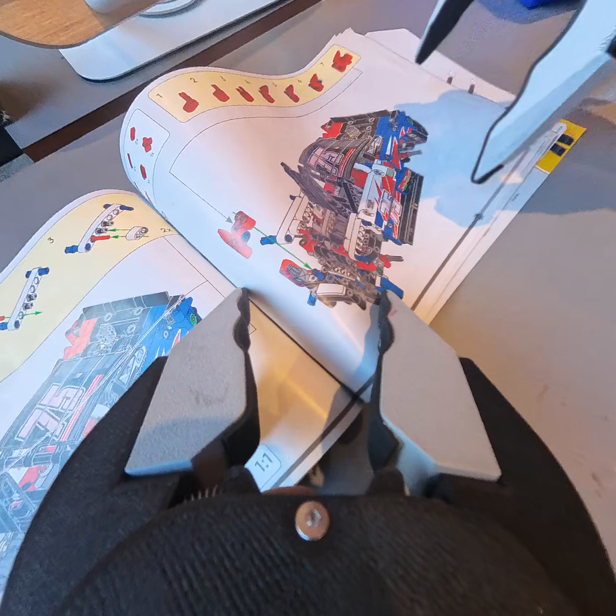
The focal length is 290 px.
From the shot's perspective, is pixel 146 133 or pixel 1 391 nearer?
pixel 1 391

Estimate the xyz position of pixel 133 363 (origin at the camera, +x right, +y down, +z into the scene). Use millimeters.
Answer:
(-81, 26, 135)

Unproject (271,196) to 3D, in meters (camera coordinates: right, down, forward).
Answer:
(-0.018, -0.057, 0.151)

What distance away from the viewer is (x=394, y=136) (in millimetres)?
218

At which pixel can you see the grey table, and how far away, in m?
[549, 346], 0.158 m

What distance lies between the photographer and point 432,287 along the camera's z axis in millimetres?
174

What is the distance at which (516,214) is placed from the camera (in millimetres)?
191

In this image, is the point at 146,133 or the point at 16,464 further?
the point at 146,133

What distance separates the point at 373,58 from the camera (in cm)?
25.0

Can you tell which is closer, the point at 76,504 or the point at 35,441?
the point at 76,504

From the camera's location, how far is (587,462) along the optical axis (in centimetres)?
13.6

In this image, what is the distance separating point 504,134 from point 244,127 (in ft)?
0.454

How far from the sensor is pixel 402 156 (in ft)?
0.691

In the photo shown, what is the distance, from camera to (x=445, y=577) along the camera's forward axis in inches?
1.64

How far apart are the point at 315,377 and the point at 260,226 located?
0.255 feet

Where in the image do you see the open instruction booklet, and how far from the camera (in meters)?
(231, 152), 0.157 meters

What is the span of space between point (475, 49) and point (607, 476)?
0.327 meters

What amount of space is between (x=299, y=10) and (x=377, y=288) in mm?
307

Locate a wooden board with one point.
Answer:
(26,14)

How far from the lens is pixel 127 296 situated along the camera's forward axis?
14.5 cm
